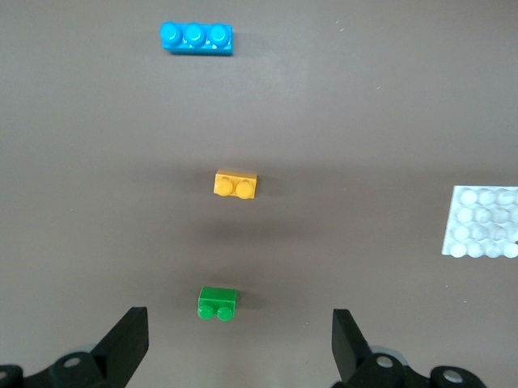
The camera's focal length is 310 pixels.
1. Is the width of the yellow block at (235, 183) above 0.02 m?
Yes
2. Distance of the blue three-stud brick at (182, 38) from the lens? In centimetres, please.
41.8 cm
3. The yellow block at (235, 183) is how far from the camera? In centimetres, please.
47.9 cm
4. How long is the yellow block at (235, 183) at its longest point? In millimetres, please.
61 mm
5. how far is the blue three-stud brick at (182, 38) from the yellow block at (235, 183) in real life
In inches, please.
8.4 in
